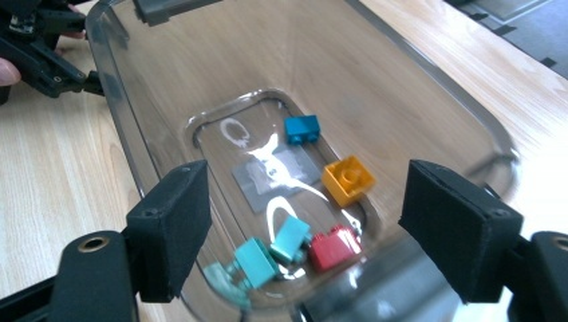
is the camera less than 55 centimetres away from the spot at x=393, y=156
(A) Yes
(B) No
A
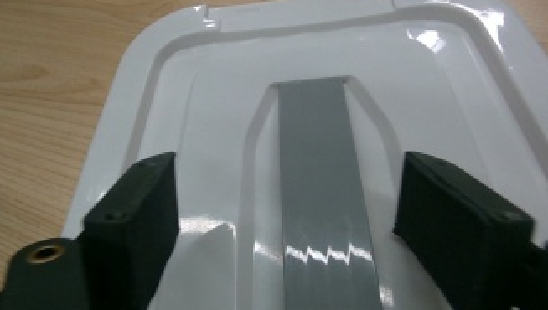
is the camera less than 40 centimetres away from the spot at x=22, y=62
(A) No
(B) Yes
B
